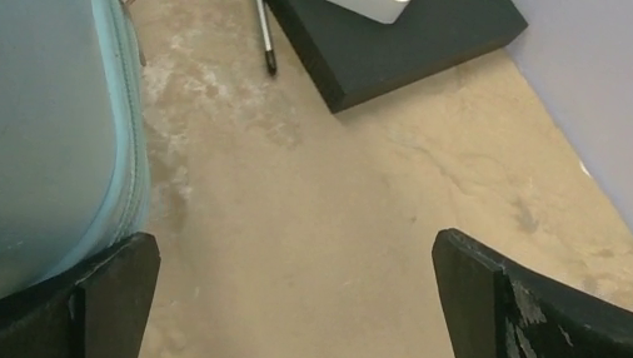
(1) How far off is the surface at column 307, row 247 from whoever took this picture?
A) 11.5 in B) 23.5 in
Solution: A) 11.5 in
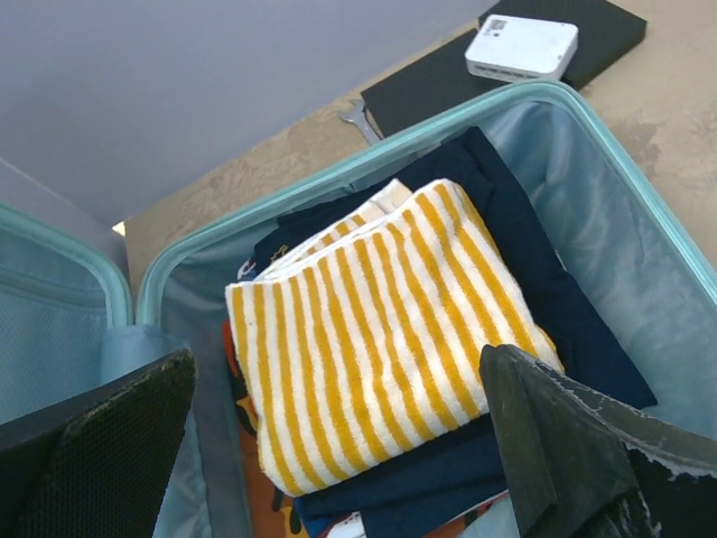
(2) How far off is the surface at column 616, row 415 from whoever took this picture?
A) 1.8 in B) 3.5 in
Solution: B) 3.5 in
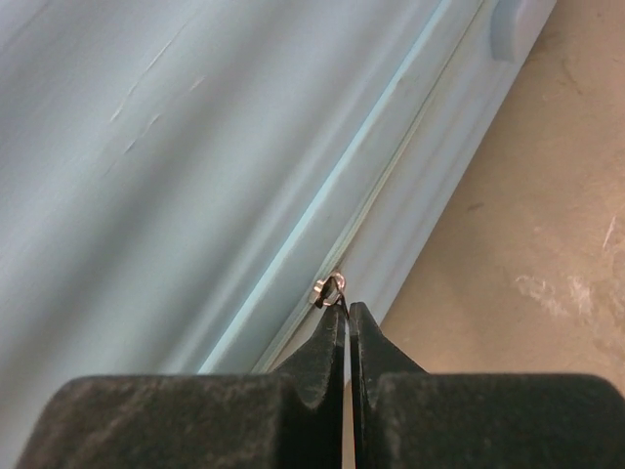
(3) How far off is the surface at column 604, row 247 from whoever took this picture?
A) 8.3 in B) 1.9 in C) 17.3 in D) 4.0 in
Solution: A) 8.3 in
